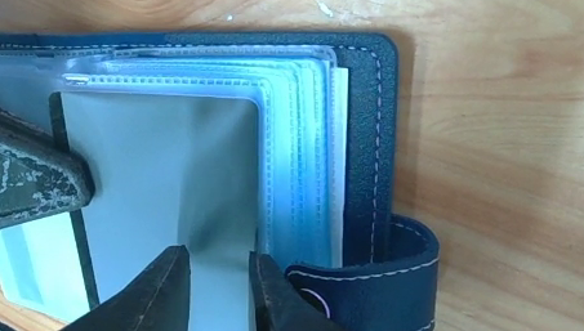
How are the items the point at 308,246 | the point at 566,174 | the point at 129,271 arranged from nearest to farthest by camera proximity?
the point at 566,174 → the point at 308,246 → the point at 129,271

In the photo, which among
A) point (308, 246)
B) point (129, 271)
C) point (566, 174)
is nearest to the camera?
point (566, 174)

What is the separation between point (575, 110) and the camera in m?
0.112

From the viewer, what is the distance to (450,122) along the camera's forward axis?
0.402 feet

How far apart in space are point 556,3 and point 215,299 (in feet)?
0.356

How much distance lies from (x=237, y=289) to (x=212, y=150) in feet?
0.133

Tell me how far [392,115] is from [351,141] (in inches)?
0.41

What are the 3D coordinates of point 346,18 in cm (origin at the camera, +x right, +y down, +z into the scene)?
(1.1, -3.2, 12.5)

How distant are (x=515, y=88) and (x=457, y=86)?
1.1cm

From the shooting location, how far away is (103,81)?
0.468 ft

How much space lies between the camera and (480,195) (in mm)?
125

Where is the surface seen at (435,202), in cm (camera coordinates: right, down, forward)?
(3.2, 0.9, 13.0)

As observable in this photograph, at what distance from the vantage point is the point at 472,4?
0.114 meters

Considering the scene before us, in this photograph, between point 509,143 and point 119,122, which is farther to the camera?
point 119,122

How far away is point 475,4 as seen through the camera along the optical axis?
4.46 inches

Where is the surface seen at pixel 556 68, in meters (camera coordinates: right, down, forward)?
(0.050, -0.018, 0.111)

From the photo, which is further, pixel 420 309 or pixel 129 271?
pixel 129 271

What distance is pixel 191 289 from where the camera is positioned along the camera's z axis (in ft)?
0.518

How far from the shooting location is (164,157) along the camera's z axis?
0.144m

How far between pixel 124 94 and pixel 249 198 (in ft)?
0.139

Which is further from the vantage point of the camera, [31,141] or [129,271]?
[129,271]

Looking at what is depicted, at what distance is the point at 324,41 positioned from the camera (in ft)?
0.403

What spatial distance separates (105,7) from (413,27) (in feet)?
0.277
